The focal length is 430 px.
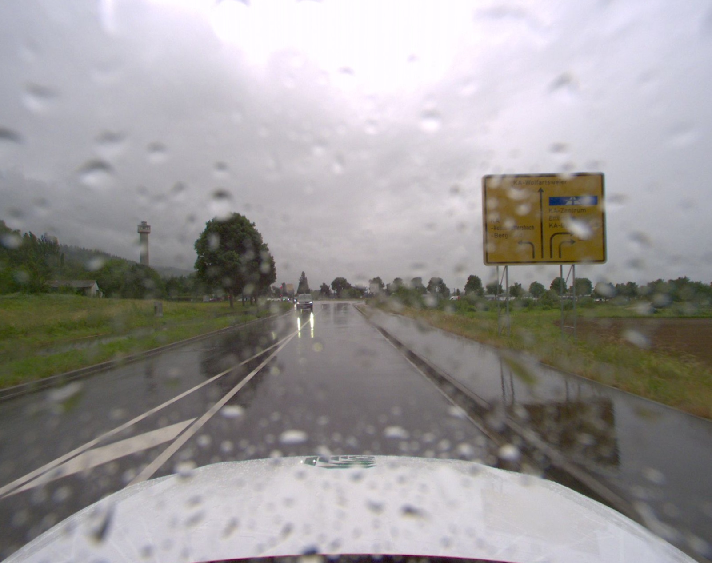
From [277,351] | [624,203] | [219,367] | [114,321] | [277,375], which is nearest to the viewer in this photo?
[277,375]

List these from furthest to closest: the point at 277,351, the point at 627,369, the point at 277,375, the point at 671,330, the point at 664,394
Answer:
the point at 671,330 → the point at 277,351 → the point at 277,375 → the point at 627,369 → the point at 664,394

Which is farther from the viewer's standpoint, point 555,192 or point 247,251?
point 247,251

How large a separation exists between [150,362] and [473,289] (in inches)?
411

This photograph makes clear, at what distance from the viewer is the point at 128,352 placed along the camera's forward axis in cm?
1216

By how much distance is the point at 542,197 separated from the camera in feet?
43.5

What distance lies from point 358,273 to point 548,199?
58627 mm

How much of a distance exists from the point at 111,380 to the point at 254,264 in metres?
38.6

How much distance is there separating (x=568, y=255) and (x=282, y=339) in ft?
31.5

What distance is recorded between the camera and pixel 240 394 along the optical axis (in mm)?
6608

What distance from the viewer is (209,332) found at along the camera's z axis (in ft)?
62.6

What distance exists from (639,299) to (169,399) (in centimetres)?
1259

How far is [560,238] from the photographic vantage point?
13203mm

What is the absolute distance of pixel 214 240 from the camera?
4876 centimetres

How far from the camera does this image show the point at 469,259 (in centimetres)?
1349

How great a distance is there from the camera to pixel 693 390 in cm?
516

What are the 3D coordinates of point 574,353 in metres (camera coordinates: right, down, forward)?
(4.33, 1.42, 8.84)

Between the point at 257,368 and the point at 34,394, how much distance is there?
4.59 meters

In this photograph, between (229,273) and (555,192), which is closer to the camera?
(555,192)

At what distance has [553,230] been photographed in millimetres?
13189

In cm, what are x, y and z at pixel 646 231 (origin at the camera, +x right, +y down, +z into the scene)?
(810, -139, 1259)

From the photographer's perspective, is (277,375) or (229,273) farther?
(229,273)

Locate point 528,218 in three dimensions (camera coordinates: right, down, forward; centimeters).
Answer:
(476, -172, 1234)
